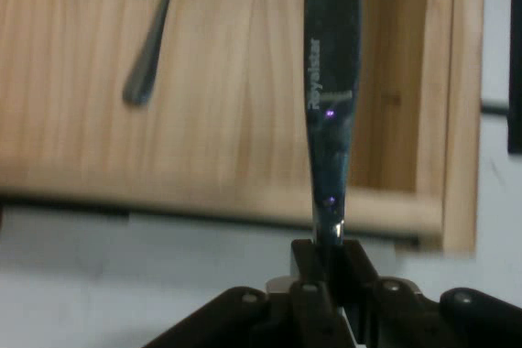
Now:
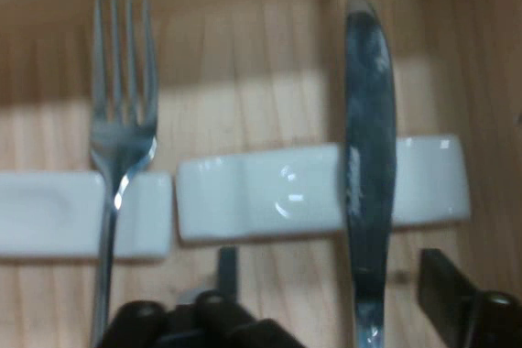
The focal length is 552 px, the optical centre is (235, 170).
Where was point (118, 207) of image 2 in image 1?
out of view
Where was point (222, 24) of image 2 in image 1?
out of view
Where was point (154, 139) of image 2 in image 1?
out of view
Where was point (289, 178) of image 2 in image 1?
out of view
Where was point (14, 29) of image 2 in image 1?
out of view
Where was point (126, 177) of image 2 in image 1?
out of view
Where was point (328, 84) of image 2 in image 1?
out of view
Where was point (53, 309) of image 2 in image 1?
out of view
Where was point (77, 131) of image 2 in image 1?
out of view
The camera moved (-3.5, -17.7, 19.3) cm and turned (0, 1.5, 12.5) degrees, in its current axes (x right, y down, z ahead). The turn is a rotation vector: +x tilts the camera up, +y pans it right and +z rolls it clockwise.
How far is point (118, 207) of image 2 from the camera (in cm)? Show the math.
Match in image 1: out of view, so can't triangulate
Estimated depth: about 22.2 cm
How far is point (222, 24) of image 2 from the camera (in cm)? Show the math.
Match in image 1: out of view, so can't triangulate
Estimated depth: about 24.0 cm
